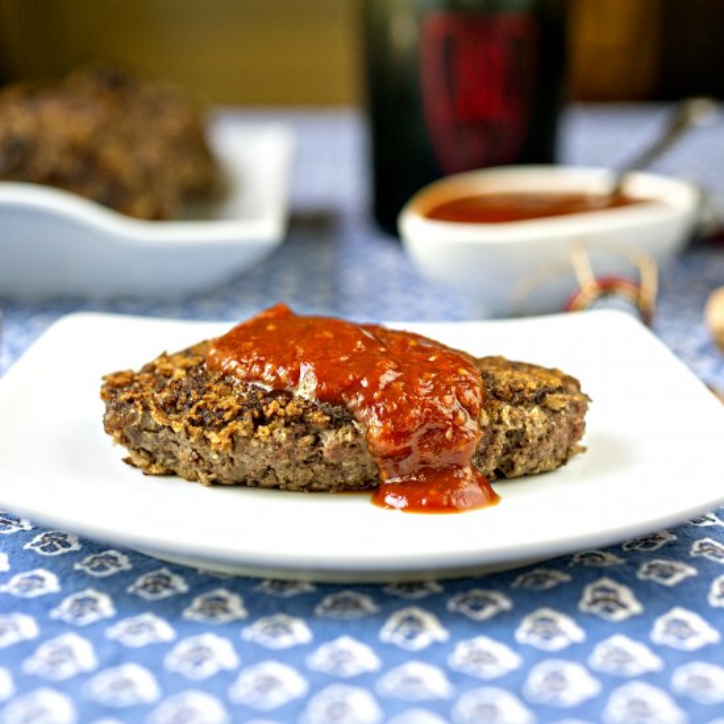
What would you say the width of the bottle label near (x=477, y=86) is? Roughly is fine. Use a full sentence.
The span of the bottle label near (x=477, y=86) from edge to edge is 0.05 metres.
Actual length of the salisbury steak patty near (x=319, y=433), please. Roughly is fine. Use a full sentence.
The actual length of the salisbury steak patty near (x=319, y=433) is close to 0.13 metres.
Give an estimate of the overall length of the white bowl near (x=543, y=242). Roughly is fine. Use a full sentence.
The true length of the white bowl near (x=543, y=242), not its pixel size, is 0.11 metres.
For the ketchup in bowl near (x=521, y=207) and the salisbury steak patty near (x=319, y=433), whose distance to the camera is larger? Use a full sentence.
When the ketchup in bowl near (x=521, y=207) and the salisbury steak patty near (x=319, y=433) are compared by camera distance, the farther is the ketchup in bowl.
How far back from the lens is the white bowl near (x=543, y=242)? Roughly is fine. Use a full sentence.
The range from the camera to the white bowl near (x=543, y=242) is 0.64 metres.
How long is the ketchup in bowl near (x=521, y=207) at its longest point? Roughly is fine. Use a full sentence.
The span of the ketchup in bowl near (x=521, y=207) along its longest direction is 0.09 metres.
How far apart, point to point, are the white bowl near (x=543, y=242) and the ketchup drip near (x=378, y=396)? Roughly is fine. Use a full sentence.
The ketchup drip near (x=378, y=396) lies at a distance from the white bowl near (x=543, y=242) of about 0.20 metres.
